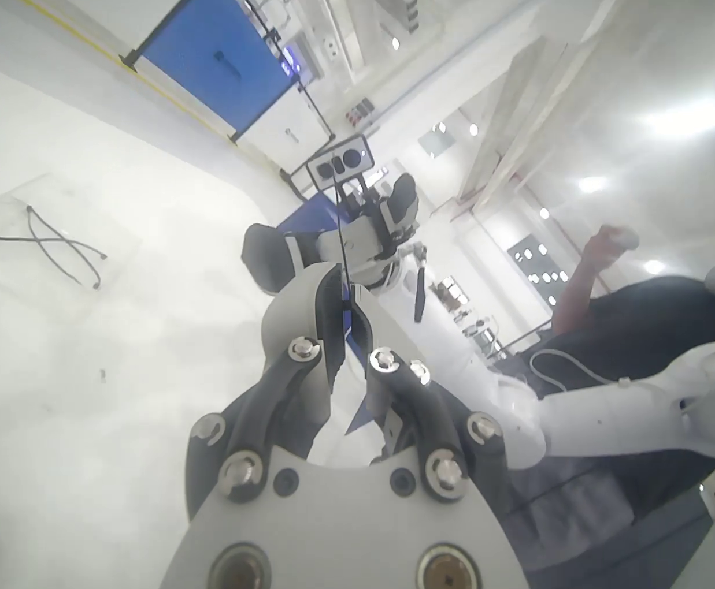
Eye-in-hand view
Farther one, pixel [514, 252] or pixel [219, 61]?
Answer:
pixel [514, 252]
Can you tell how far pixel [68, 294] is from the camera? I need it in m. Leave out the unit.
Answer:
0.21
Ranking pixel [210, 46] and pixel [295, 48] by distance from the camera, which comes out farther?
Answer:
pixel [295, 48]
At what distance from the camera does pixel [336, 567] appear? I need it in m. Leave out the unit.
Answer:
0.05
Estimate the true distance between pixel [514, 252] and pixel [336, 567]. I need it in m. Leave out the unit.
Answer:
7.75
